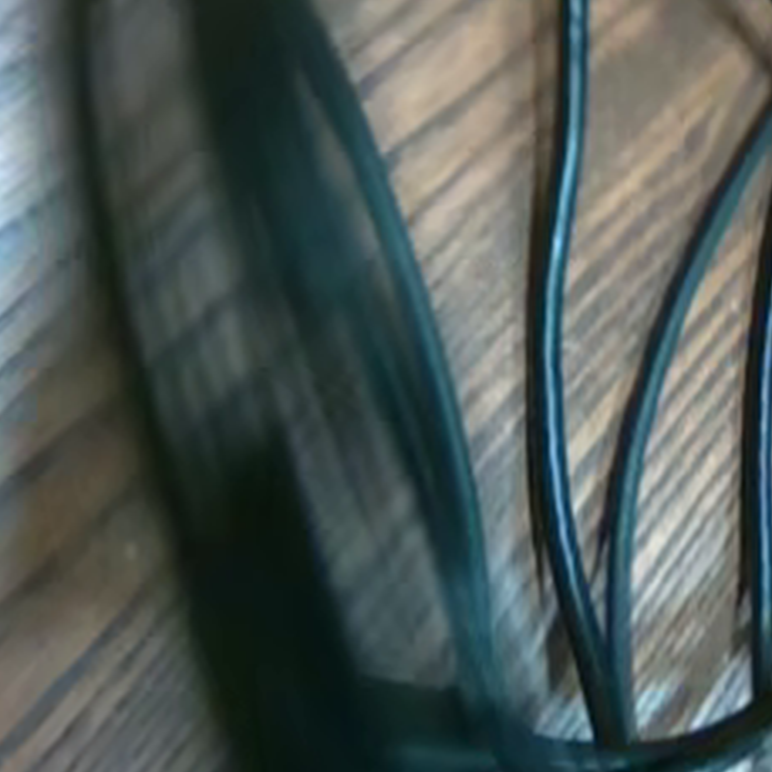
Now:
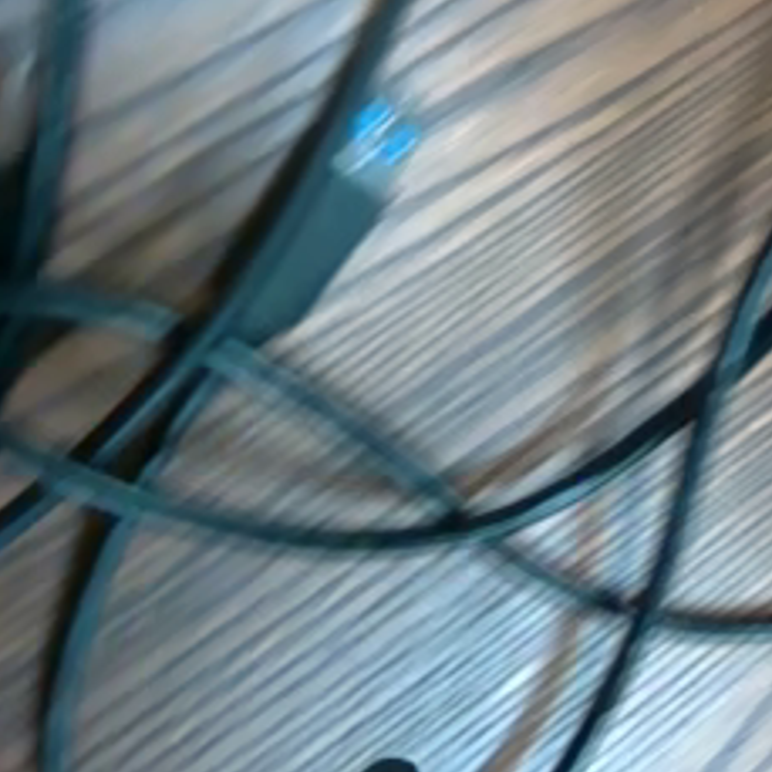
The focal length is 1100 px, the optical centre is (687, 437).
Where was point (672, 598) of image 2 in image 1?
out of view
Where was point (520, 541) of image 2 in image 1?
out of view
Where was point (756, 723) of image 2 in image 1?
out of view
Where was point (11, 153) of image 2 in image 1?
out of view
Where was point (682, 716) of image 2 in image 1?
out of view
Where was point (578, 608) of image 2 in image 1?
out of view
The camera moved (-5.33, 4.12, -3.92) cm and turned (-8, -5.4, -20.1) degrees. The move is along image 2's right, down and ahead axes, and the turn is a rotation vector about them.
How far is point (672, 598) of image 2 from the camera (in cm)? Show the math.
Match in image 1: out of view, so can't triangulate
Depth ≈ 20.8 cm
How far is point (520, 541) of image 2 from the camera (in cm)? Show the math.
Match in image 1: out of view, so can't triangulate
Depth ≈ 19.1 cm
